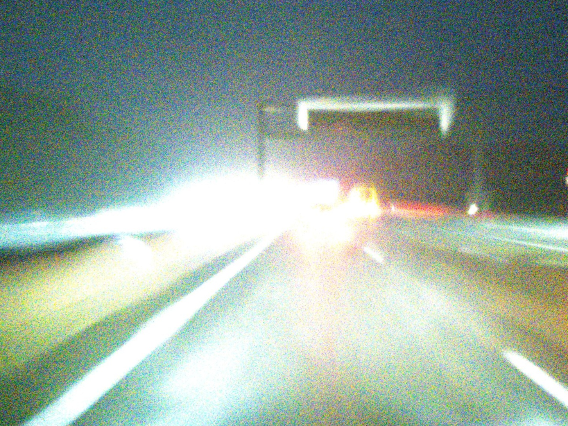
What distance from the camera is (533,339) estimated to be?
6881 millimetres

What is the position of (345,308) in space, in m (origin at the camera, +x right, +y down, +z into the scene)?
(0.91, 1.35, 9.31)

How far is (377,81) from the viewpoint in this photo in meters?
53.6

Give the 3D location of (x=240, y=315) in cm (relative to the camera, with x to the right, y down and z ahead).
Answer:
(-60, 134, 874)

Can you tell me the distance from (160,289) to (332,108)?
44176 mm

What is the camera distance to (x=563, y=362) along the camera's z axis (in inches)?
240

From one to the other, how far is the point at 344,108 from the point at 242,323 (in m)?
47.1

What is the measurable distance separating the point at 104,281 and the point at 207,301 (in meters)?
1.74

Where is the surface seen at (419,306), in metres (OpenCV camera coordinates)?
(2.01, 1.33, 9.27)

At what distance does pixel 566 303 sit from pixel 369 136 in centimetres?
4533

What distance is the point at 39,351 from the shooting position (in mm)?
6456

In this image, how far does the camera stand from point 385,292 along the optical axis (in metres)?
10.9

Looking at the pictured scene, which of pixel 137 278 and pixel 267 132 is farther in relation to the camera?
pixel 267 132

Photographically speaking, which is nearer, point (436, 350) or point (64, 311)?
point (436, 350)

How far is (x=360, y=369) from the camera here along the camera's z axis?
595cm

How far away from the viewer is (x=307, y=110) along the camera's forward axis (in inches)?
2128

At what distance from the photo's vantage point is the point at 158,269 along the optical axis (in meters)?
12.2

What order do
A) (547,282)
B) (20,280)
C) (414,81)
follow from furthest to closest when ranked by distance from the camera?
(414,81) → (547,282) → (20,280)

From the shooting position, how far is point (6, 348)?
595 centimetres

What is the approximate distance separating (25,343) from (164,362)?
4.44ft

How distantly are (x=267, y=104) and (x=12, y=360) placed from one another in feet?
164

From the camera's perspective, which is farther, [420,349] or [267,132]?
[267,132]

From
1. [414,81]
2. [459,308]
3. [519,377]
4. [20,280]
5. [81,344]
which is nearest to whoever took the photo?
[519,377]
